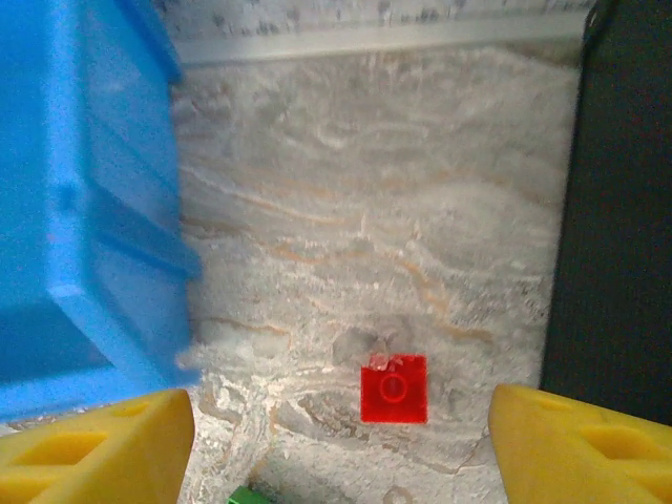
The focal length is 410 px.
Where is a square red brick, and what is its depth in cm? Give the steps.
Position in the image: (395, 391)
Opposite edges: (393, 356), (393, 422)
Apparent size = 422 - 356 = 66 px
Physical size: about 3.1 cm
Depth = focal length * physical size / apparent size = 410 * 3.1 / 66 = 19.3 cm
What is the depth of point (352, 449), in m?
0.213
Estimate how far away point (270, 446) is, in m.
0.216
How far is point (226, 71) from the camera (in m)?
0.272
